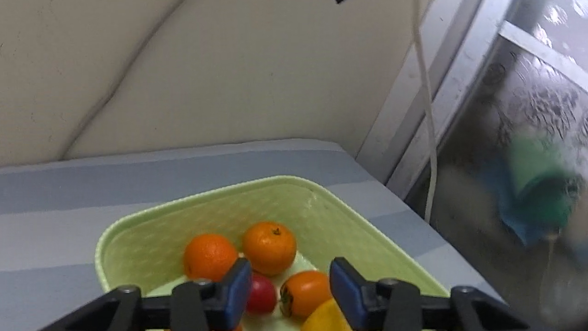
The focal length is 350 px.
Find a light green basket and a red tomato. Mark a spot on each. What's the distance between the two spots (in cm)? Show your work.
Light green basket: at (140, 251), depth ~ 18.1 cm
Red tomato: at (263, 298), depth ~ 19.3 cm
Offset in the image plane ~ 7.6 cm
Depth offset = 19.3 - 18.1 = 1.2 cm
Distance = sqrt(offset in the image plane**2 + depth offset**2) = sqrt(7.6**2 + 1.2**2) = 7.7 cm
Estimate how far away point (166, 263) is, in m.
0.200
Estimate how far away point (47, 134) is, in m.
0.253
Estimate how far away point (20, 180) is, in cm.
22.9
